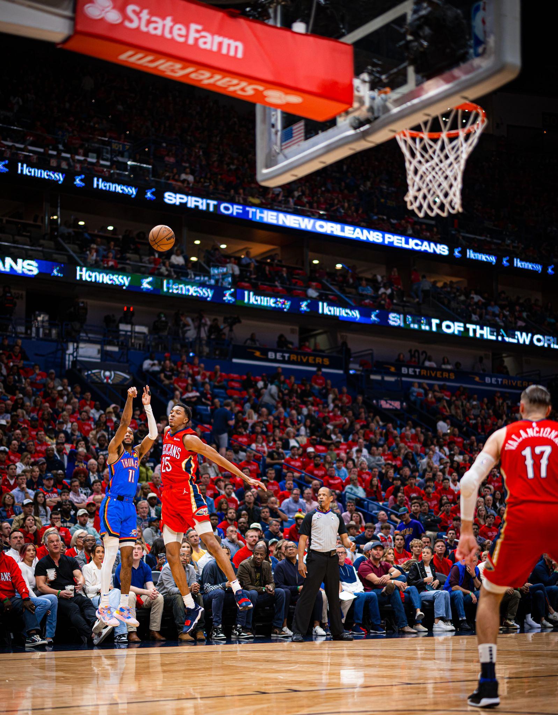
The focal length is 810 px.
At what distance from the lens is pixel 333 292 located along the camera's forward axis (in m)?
28.1

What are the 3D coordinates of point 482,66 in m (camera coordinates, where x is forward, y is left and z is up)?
(6.04, -1.52, 2.18)

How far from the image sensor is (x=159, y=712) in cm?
456

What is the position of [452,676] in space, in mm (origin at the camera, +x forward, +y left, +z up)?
(6203, -1330, -2449)

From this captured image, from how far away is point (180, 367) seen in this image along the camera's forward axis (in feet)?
71.6

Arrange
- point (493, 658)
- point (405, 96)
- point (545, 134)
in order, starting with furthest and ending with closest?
point (545, 134)
point (405, 96)
point (493, 658)

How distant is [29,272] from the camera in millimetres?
21828

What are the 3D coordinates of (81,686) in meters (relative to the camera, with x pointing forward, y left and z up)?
(5.70, 1.39, -2.32)

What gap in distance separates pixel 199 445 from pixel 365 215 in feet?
74.3

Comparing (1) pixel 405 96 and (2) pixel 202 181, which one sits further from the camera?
(2) pixel 202 181

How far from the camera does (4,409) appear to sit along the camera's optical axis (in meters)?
16.2

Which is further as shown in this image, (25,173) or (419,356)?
(419,356)

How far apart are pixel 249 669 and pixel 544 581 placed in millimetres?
8449

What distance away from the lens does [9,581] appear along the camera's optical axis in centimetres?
945

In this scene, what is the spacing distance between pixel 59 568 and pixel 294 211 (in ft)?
63.6

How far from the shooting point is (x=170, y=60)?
6266mm

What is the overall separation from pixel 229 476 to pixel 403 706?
1188cm

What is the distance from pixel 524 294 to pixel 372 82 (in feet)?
106

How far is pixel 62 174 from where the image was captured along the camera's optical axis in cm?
2341

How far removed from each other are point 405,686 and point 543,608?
8.52 metres

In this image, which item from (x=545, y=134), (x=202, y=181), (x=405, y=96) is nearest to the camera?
(x=405, y=96)

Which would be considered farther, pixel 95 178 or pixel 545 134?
pixel 545 134

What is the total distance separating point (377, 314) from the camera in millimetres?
28094
